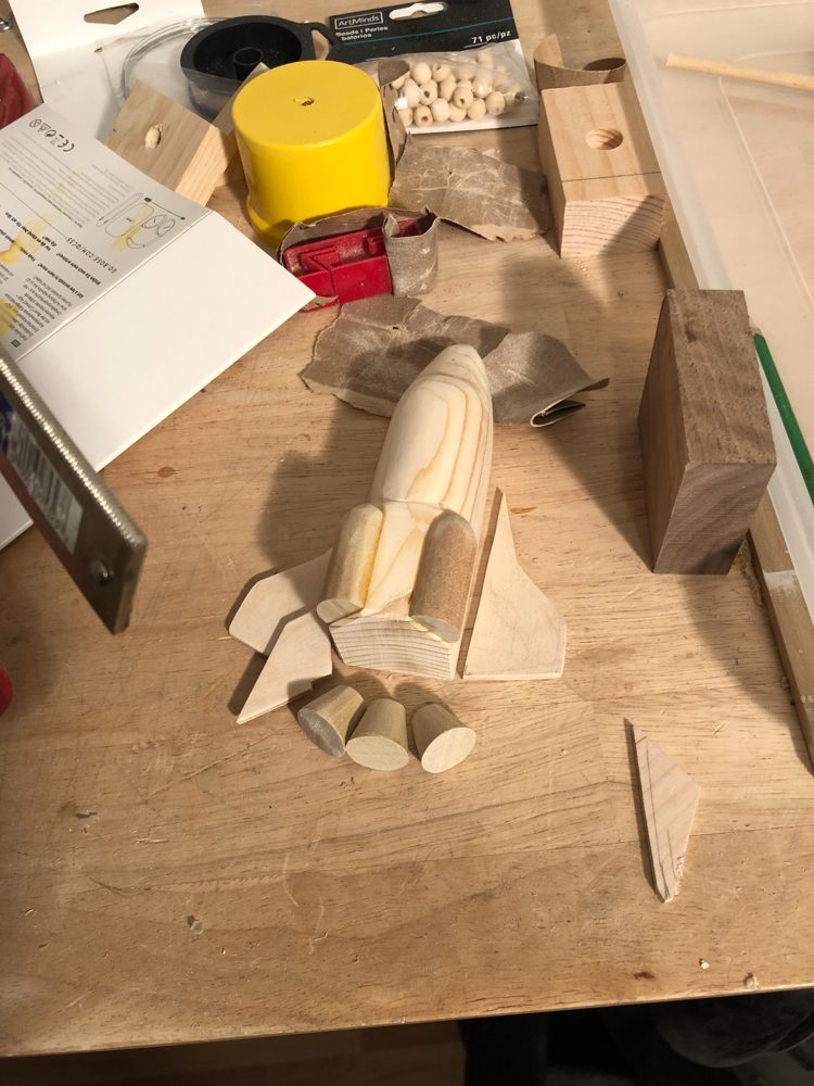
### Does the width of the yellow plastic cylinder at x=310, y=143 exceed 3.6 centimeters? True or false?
true

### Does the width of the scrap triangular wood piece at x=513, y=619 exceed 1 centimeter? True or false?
true

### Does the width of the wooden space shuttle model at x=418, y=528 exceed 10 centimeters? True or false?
false

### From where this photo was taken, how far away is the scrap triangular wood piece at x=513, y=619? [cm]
47.9 centimeters

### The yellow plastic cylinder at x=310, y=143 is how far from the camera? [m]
0.553 meters

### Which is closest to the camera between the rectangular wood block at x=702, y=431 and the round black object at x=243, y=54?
the rectangular wood block

